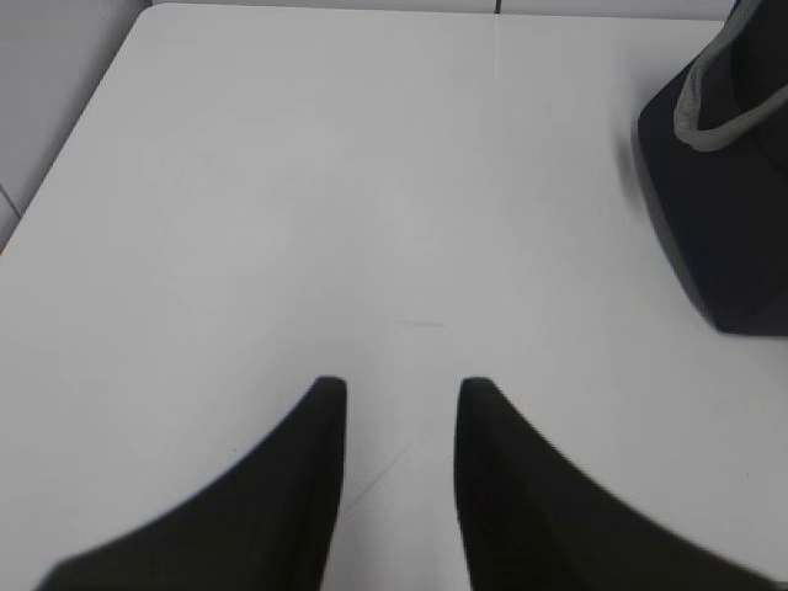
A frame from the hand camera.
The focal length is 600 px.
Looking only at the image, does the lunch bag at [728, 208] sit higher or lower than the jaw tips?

In the image, the lunch bag at [728, 208] appears higher than the jaw tips.

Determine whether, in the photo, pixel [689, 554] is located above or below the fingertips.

Pixel [689, 554] appears below the fingertips in the photo.

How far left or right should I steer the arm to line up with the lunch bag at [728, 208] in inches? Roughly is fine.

Just about 9 inches to the right.

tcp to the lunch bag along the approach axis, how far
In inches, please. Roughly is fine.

12 inches or so.

